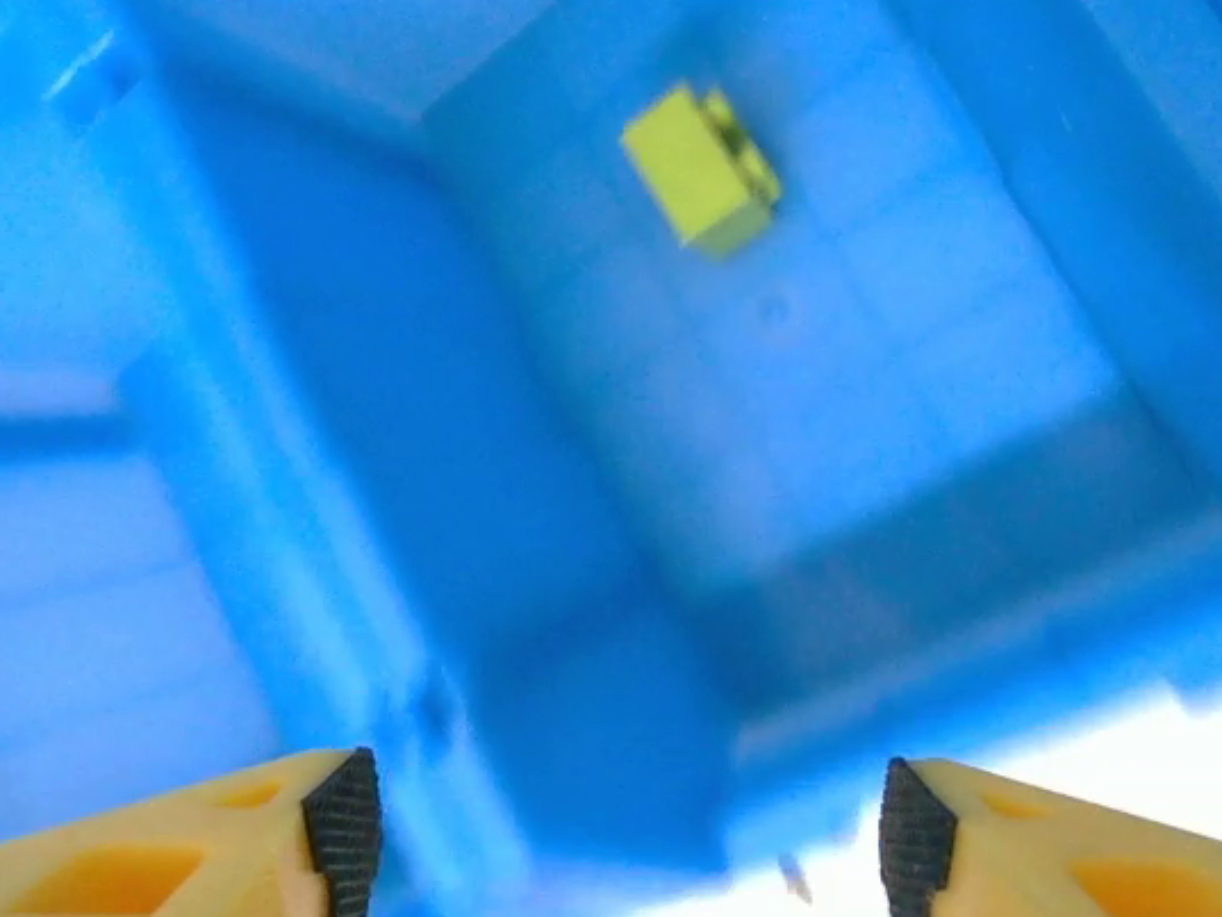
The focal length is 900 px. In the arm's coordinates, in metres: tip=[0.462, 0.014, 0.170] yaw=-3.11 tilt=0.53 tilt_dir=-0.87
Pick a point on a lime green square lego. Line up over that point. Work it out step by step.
Lime green square lego: pixel (706, 174)
Going straight down, the gripper lands at: (828, 571)
Offset right in the image ~ -0.027 m
Offset up in the image ~ 0.100 m
Image right, in the arm's axes = (cos(yaw), sin(yaw)) = (cos(-3.11), sin(-3.11)) = (-1.000, -0.032)
Image up, in the arm's axes = (-sin(yaw), cos(yaw)) = (0.032, -1.000)
Move = offset right * image right + offset up * image up = -0.027 * (-1.000, -0.032) + 0.100 * (0.032, -1.000) = (0.030, -0.099) m
Target = tip + move = (0.462, 0.014) + (0.030, -0.099) = (0.492, -0.085) m
Distance to move = sqrt(0.030**2 + (-0.099)**2) = 0.103 m
Lined up already (within 0.02 m)? 0.103 >= 0.02, so no
